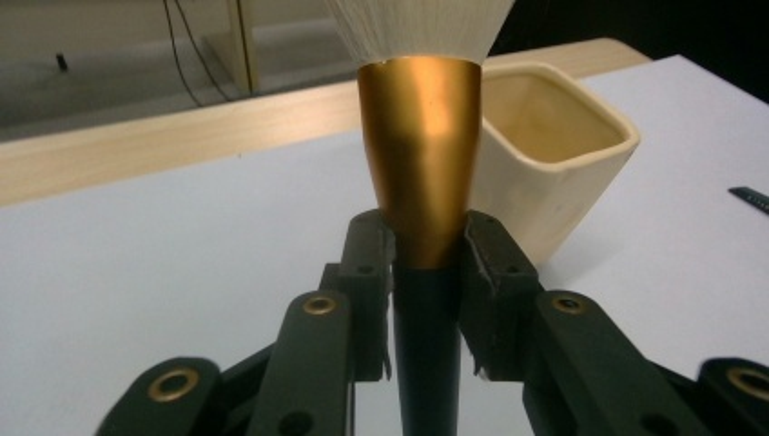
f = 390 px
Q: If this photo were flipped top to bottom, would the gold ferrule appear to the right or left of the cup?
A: left
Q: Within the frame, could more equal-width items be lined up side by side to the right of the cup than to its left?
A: no
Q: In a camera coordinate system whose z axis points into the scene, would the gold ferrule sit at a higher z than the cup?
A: no
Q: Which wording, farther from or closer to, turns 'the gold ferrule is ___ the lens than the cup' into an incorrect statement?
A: farther from
